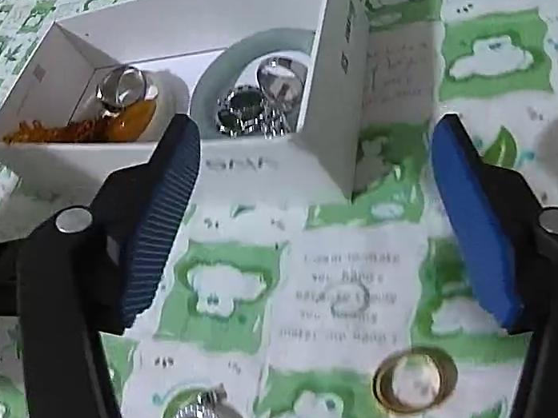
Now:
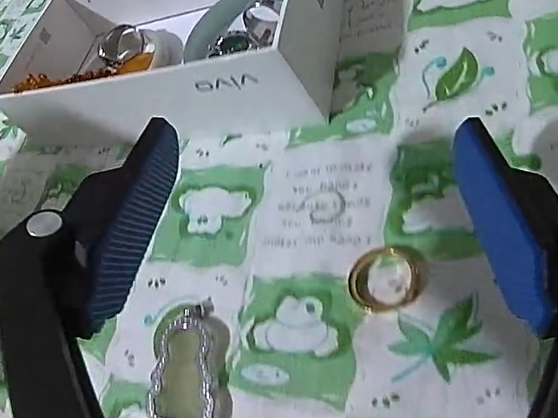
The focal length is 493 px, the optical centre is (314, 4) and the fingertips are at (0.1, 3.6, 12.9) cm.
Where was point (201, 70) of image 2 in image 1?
[213, 149]
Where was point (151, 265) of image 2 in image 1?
[158, 342]
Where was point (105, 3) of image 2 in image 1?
[105, 37]
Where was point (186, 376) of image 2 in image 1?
out of view
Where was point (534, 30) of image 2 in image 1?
out of view
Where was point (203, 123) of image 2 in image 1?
[213, 190]
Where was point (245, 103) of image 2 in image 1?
[261, 181]
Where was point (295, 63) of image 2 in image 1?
[320, 147]
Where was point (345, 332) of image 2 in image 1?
out of view
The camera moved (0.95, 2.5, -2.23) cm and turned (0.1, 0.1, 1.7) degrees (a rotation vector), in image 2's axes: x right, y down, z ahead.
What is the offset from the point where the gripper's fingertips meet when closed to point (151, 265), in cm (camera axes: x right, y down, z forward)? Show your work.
Same point in image 1: (158, 342)
Lens distortion: too large to triangulate
Depth ≈ 16.6 cm
Right of the camera ≈ -6.4 cm
Down from the camera ≈ 10.3 cm
Offset = (right, down, depth) − fingertips = (-6.4, 10.3, 16.6) − (0.1, 3.6, 12.9) = (-6.5, 6.7, 3.7) cm
Would the fingertips close on that exact spot? no
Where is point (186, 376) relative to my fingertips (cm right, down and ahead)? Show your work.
Same point in image 1: out of view, so can't triangulate
Depth ≈ 12.5 cm
Right of the camera ≈ -4.3 cm
Down from the camera ≈ 12.4 cm
Offset = (right, down, depth) − fingertips = (-4.3, 12.4, 12.5) − (0.1, 3.6, 12.9) = (-4.4, 8.8, -0.4) cm
Would the fingertips close on that exact spot? no
